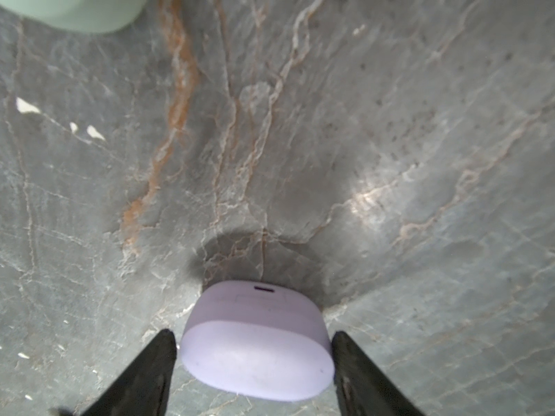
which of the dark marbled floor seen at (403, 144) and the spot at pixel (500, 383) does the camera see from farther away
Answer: spot at pixel (500, 383)
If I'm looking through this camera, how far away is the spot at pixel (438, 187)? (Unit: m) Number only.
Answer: 0.085
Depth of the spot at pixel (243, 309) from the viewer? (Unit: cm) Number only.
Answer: 8.4
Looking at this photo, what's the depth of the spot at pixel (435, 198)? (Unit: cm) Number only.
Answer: 8.6
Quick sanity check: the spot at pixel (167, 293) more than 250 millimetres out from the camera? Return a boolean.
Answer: false
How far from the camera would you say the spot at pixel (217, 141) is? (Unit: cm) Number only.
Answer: 7.8
